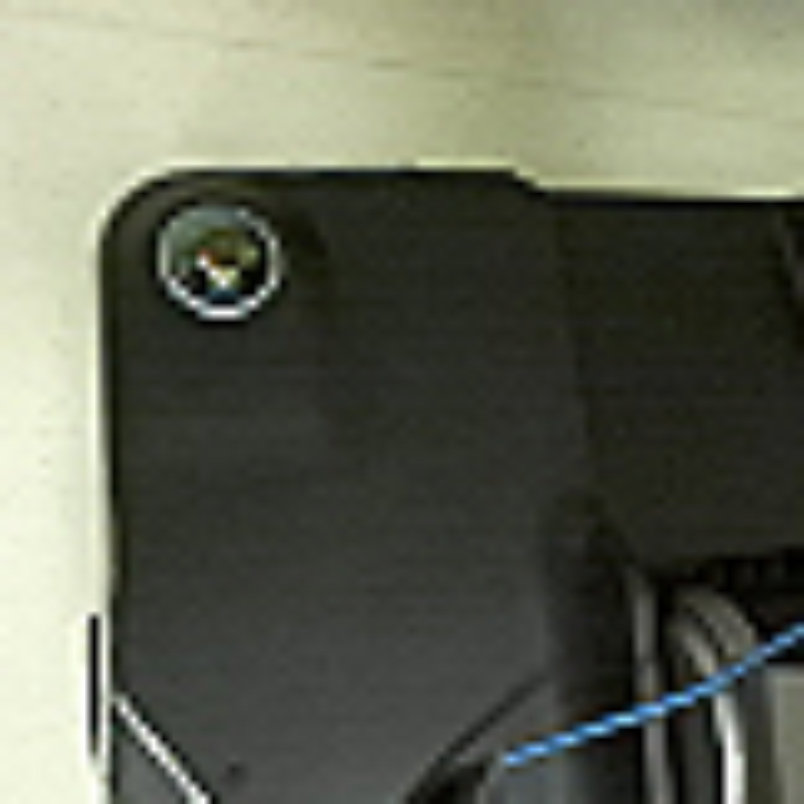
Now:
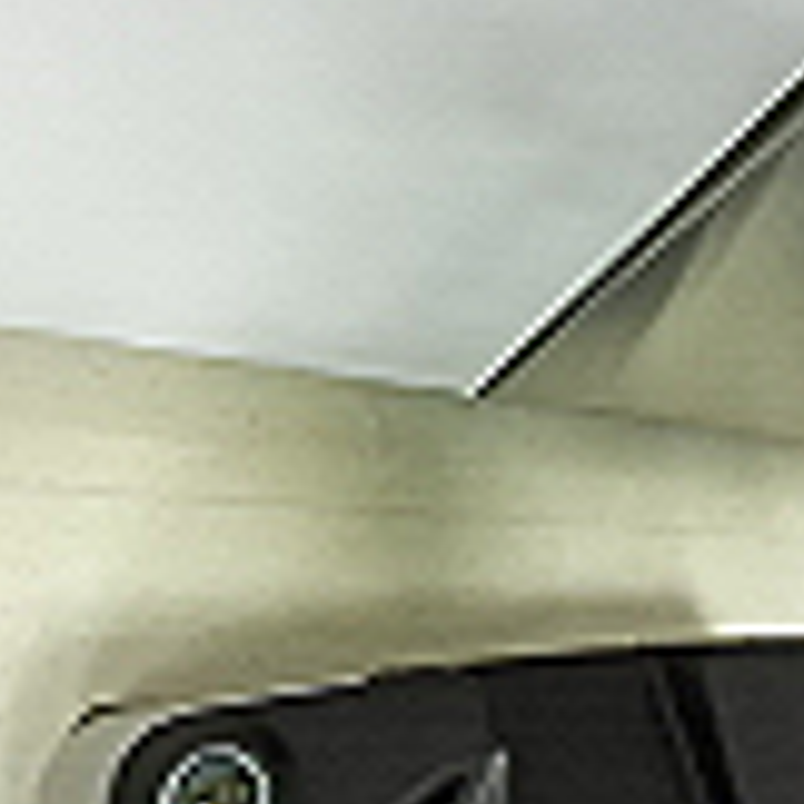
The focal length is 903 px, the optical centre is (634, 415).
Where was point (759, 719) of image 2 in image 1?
out of view
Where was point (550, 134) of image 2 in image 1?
out of view
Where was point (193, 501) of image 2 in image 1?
[270, 50]
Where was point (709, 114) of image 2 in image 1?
out of view
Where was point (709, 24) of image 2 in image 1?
out of view
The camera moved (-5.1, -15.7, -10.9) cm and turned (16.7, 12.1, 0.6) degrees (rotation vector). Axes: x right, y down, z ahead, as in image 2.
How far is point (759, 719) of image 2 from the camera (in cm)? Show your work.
Same point in image 1: out of view, so can't triangulate
Estimated depth ≈ 71.6 cm
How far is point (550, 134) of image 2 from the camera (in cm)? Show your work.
Same point in image 1: out of view, so can't triangulate
Estimated depth ≈ 57.3 cm
